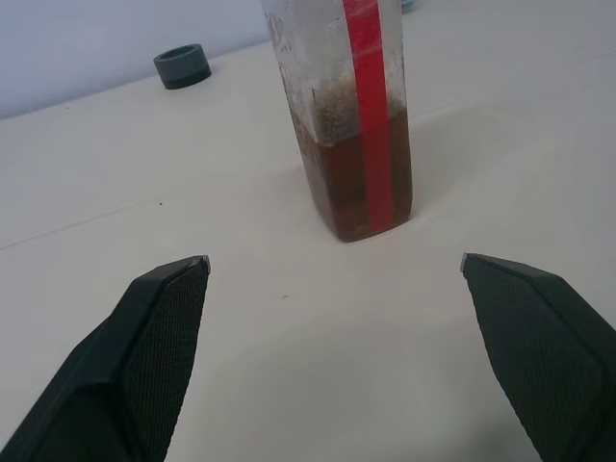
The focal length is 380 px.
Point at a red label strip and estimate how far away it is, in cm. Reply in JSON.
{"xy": [362, 14], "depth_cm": 14.0}
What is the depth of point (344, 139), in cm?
16.9
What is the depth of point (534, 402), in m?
0.072
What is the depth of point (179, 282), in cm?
8.2
